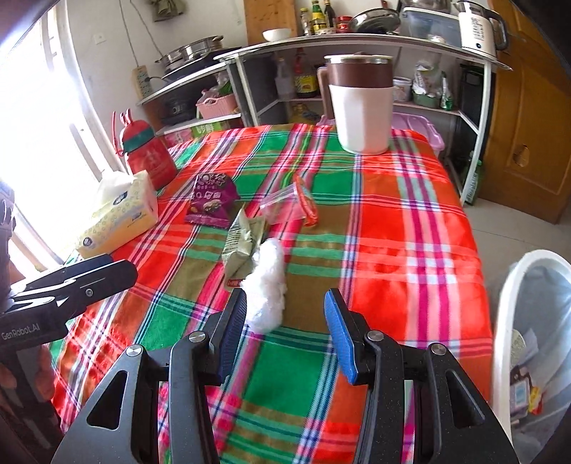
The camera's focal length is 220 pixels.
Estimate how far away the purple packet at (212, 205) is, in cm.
22.4
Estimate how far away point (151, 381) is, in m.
0.060
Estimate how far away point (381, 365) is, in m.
0.060
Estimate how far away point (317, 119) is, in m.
1.078
